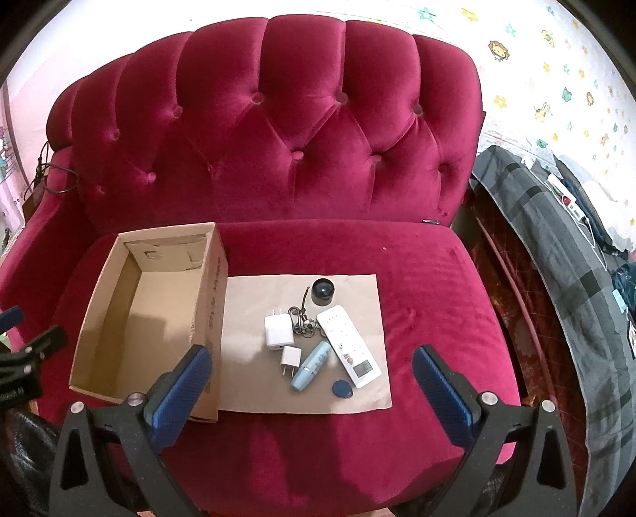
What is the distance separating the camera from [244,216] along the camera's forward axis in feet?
1.835

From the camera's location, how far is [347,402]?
1.080 feet

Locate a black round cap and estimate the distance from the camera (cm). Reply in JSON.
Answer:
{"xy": [323, 290], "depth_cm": 39.9}

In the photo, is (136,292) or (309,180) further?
(309,180)

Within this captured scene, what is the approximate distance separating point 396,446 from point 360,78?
67.2 cm

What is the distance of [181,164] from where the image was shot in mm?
451

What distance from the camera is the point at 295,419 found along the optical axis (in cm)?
31.1

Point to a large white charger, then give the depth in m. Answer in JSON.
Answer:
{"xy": [278, 332], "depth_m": 0.365}

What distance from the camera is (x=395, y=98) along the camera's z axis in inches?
15.87

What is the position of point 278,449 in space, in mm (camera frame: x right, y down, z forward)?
(-50, 247, 281)

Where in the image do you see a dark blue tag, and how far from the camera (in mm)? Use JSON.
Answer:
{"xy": [343, 389], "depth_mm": 341}

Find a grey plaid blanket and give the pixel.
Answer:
(557, 254)

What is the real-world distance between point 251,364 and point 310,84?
534mm

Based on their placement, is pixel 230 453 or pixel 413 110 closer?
pixel 230 453

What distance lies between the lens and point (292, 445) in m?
0.287

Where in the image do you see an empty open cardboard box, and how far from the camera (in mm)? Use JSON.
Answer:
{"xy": [130, 318], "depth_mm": 375}

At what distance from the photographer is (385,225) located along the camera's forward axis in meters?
0.567

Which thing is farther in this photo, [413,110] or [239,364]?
[413,110]

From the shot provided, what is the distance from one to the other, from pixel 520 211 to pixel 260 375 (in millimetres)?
763

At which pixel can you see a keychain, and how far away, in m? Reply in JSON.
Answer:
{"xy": [301, 318], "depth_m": 0.402}

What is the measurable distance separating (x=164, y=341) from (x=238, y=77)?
53.2 cm

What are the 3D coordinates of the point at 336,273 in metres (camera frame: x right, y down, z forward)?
(0.043, -0.003, 0.467)

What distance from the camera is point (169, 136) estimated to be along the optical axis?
41.1 cm
